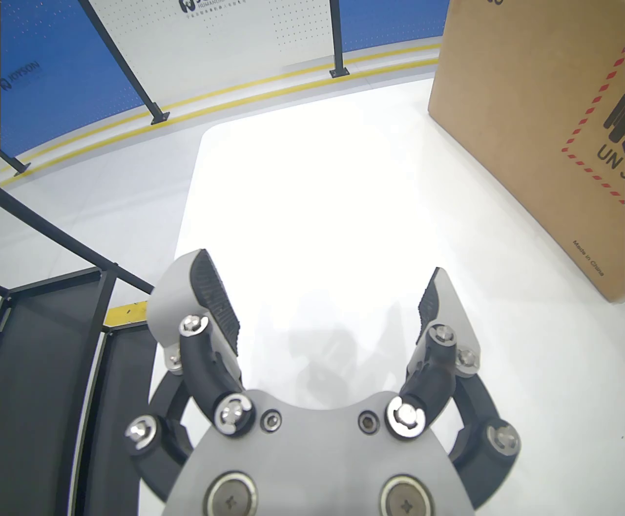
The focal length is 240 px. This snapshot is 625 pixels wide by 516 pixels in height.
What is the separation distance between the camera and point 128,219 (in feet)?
4.00

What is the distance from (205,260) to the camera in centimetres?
10.9

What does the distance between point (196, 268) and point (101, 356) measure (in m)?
1.03

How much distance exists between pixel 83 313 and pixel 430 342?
26.66 inches

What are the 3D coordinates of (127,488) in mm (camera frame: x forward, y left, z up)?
(550, 506, -609)

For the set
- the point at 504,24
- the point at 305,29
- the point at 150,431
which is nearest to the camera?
the point at 150,431

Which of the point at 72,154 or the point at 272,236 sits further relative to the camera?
the point at 72,154

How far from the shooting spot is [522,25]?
0.16 metres

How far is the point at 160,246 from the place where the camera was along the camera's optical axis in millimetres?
1084

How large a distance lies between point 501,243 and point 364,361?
161mm

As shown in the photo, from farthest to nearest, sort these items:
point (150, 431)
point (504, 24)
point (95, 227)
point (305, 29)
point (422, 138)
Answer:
point (305, 29)
point (95, 227)
point (422, 138)
point (504, 24)
point (150, 431)

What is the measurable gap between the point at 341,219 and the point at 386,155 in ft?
0.37

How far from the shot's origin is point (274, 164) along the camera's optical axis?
1.034ft

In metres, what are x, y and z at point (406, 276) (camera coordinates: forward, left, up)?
(0.202, -0.077, -0.016)

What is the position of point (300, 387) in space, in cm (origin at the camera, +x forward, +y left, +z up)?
(17.0, 1.3, -9.6)

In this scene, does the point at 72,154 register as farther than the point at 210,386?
Yes

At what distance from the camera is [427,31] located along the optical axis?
162.4cm

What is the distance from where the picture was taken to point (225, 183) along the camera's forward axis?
12.24 inches

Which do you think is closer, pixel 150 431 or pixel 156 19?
pixel 150 431

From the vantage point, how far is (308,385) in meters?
0.17

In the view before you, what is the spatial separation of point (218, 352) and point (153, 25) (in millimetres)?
2155

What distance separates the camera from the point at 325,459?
2.02 inches

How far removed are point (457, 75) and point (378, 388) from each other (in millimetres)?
329
